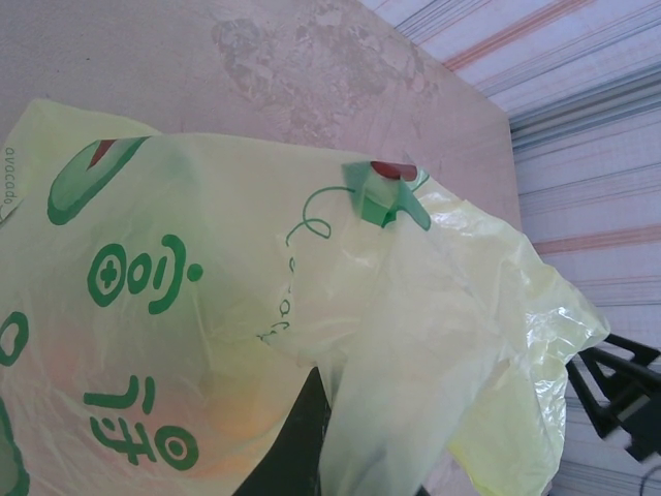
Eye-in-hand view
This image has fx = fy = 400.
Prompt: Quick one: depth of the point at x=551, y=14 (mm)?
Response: Its depth is about 542 millimetres.

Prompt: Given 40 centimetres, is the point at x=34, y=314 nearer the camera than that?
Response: yep

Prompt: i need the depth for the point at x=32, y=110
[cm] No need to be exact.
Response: 24 centimetres from the camera.

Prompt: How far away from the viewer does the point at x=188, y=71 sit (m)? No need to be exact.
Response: 0.32 metres from the camera.

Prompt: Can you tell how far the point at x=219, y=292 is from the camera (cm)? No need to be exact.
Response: I'd say 15 centimetres.

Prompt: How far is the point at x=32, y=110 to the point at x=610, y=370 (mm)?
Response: They're about 469 millimetres apart.

